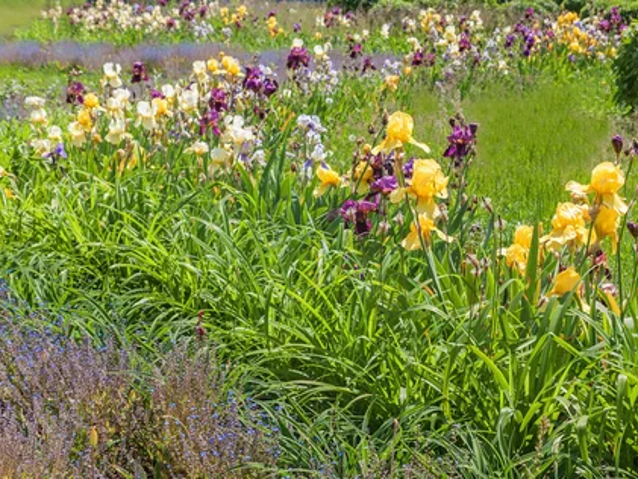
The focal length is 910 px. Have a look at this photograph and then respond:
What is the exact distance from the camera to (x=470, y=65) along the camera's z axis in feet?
33.1

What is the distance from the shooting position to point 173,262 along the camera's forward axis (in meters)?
3.55

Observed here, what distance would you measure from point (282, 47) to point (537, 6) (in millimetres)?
5614

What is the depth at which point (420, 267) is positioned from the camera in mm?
3526

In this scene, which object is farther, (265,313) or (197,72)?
(197,72)

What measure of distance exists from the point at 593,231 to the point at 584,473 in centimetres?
84

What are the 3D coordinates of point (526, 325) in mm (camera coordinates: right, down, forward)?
(648, 267, 2837)

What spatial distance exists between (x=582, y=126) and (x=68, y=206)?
516cm

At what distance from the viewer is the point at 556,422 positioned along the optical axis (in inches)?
105

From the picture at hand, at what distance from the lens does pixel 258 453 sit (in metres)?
2.57

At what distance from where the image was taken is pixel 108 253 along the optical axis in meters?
3.88

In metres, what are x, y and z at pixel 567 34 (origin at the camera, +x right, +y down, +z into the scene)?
(3.14, -2.60, 11.51)

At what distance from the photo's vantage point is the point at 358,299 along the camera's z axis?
3.02 meters

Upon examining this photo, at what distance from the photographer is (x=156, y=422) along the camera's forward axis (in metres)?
2.75

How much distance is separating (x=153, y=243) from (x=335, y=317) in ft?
3.70

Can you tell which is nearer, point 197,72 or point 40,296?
point 40,296

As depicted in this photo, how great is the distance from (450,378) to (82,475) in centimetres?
112

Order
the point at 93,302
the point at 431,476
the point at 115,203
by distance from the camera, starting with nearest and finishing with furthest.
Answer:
the point at 431,476 → the point at 93,302 → the point at 115,203

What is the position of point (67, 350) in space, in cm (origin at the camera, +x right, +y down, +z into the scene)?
(-88, 39, 317)

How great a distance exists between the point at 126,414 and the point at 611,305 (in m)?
1.58

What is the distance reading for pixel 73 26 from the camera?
1645 cm

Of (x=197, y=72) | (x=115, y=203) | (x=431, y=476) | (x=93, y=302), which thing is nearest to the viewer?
(x=431, y=476)
